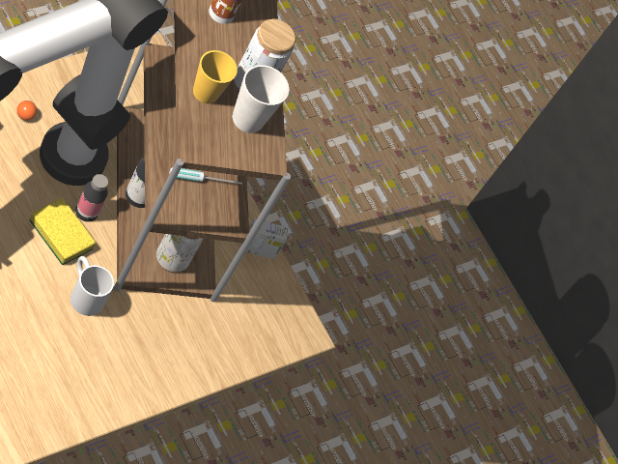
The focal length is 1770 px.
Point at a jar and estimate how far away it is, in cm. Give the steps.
Location: (267, 47)
Opposite edges: (247, 48), (283, 66)
Size in the image = √((283 - 247)² + (66 - 48)²) = 40 px
Physical size ≈ 7.0 cm
Distance from the camera = focal length × physical size / size in the image = 1770 × 7.0 / 40 = 309.8 cm
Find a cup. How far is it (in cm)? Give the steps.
Location: (259, 98)
Opposite edges: (234, 123), (277, 71)
Size in the image = √((277 - 234)² + (123 - 71)²) = 67 px
Physical size ≈ 12.0 cm
Distance from the camera = focal length × physical size / size in the image = 1770 × 12.0 / 67 = 317.0 cm
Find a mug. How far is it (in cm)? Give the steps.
Location: (91, 288)
Opposite edges: (87, 315), (97, 266)
Size in the image = √((97 - 87)² + (315 - 266)²) = 50 px
Physical size ≈ 9.5 cm
Distance from the camera = focal length × physical size / size in the image = 1770 × 9.5 / 50 = 336.3 cm
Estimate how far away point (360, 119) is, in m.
4.945
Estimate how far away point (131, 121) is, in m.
3.576
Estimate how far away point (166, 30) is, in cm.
487.8
